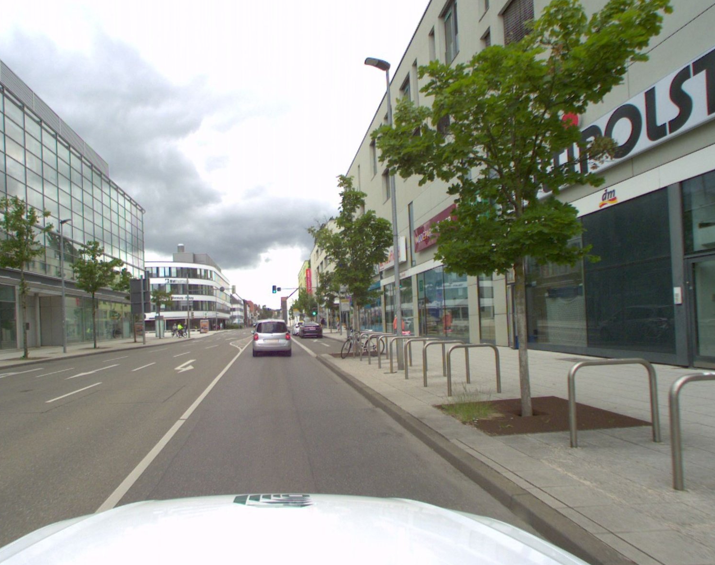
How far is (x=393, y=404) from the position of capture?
7718mm

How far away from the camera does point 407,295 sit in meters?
33.9

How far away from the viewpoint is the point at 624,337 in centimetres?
1258

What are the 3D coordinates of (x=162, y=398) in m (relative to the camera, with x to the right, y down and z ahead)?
(-3.86, 2.26, 8.47)

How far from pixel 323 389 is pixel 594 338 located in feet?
24.8

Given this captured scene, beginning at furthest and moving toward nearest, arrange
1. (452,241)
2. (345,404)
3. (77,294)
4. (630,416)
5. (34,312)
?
(77,294) > (34,312) > (345,404) > (452,241) > (630,416)

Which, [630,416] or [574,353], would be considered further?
[574,353]

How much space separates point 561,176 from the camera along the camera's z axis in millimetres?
6619

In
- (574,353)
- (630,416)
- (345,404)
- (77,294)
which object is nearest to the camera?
(630,416)

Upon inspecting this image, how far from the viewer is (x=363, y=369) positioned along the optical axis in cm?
1272

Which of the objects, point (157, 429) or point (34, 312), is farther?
point (34, 312)

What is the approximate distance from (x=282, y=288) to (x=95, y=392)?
164 ft

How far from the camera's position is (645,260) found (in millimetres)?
11904

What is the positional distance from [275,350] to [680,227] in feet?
42.1

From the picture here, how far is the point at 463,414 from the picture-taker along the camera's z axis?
658 cm

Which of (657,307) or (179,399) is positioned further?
(657,307)

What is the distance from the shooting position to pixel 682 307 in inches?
429

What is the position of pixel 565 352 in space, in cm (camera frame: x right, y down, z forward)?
(561, 201, 1442)

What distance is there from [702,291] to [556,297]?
5283 mm

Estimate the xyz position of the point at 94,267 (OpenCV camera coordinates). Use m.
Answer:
(-17.75, -1.10, 28.68)

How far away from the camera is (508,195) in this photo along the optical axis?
6942 mm

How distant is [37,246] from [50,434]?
68.3 feet

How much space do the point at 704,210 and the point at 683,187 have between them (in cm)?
68
